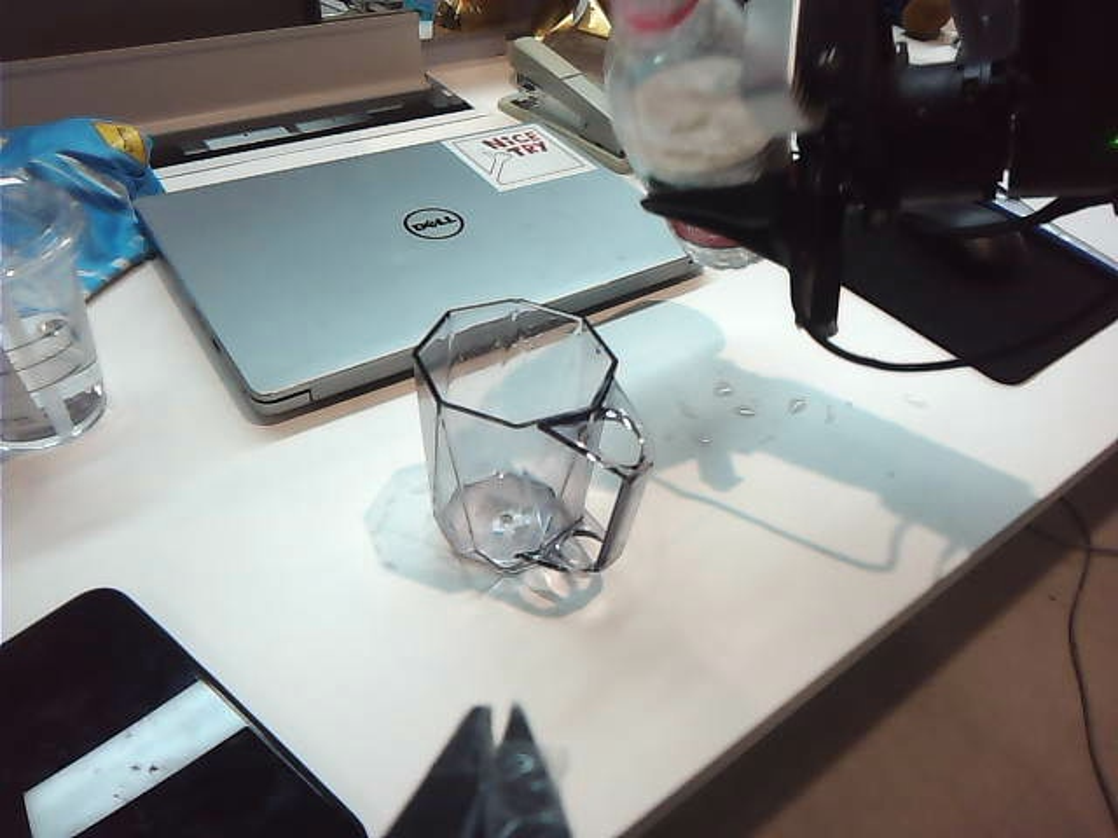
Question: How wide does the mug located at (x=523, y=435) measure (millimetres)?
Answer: Approximately 88 millimetres

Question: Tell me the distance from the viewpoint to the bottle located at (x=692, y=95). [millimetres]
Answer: Approximately 311 millimetres

